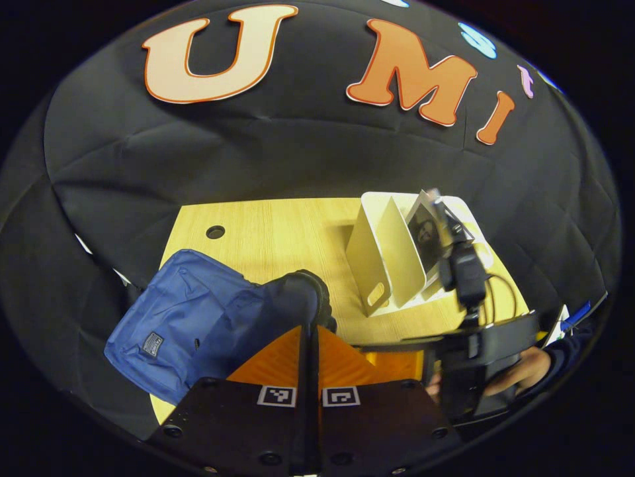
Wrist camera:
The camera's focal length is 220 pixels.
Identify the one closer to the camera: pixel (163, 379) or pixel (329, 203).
pixel (163, 379)
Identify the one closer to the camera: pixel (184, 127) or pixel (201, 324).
pixel (201, 324)
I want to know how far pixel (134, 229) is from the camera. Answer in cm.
51.2 centimeters
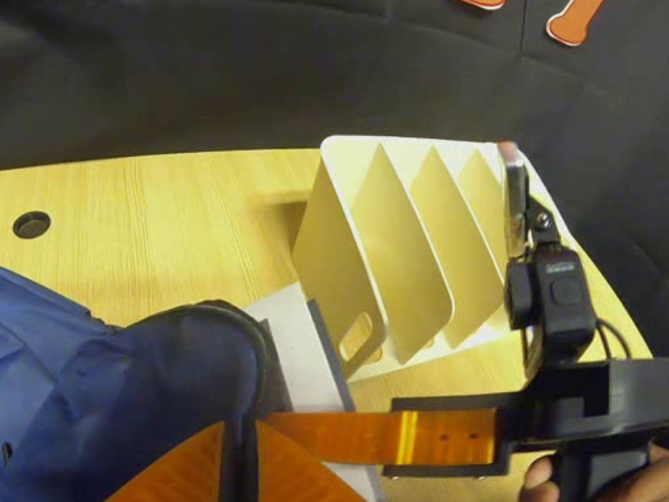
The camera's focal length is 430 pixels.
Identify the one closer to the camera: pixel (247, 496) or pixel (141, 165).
pixel (247, 496)
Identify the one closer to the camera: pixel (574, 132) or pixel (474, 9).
pixel (474, 9)
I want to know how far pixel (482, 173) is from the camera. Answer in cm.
57.9 centimeters
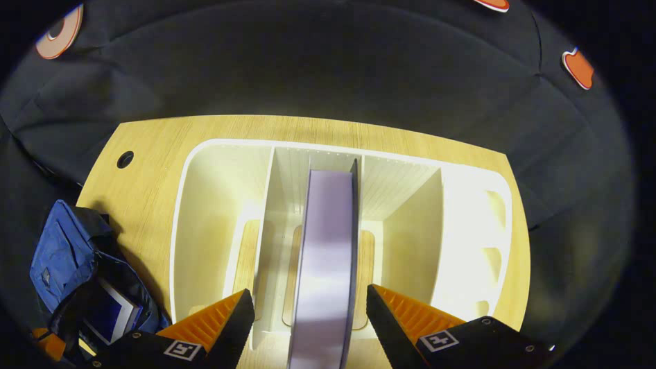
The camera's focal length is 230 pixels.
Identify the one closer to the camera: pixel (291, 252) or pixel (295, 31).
pixel (295, 31)
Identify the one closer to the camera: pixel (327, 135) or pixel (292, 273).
pixel (292, 273)
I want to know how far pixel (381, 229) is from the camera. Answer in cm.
32.7 centimeters
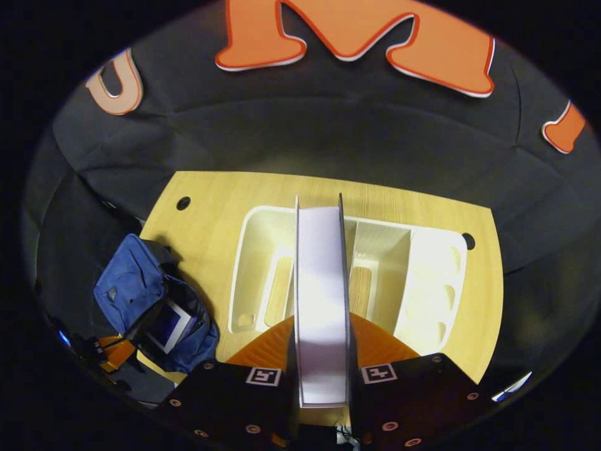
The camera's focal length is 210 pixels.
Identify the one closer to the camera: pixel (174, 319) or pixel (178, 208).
pixel (174, 319)
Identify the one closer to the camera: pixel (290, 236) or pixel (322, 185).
pixel (290, 236)
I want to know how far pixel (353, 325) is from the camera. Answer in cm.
11.1 centimeters
